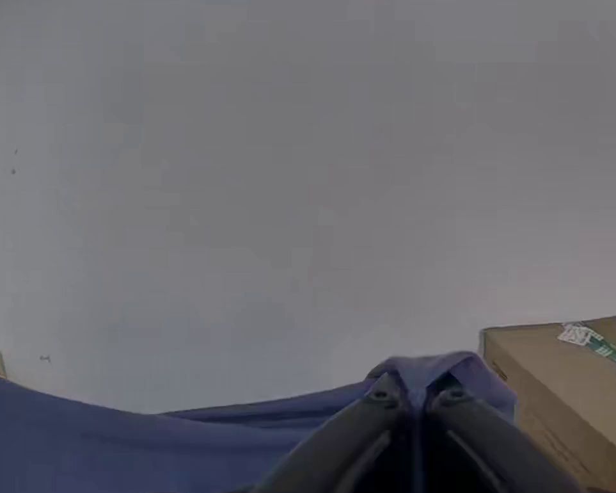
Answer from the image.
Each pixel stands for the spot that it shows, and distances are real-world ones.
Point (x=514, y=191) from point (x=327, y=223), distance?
about 455 mm
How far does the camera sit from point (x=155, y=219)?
about 864 mm
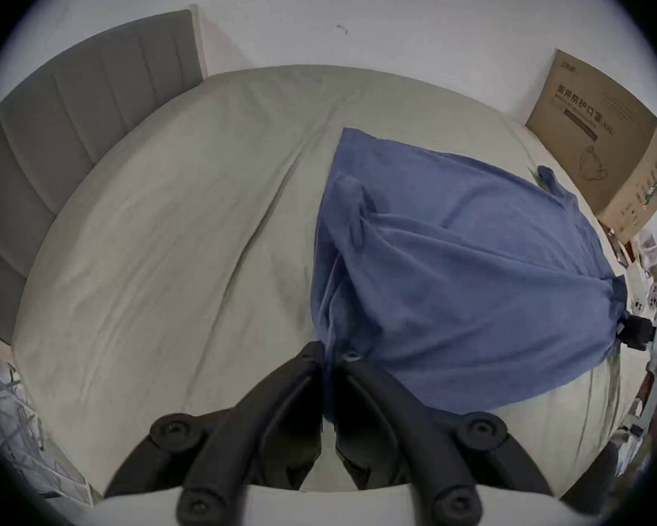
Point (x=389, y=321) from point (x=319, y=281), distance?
about 60 mm
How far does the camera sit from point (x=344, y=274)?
about 170 mm
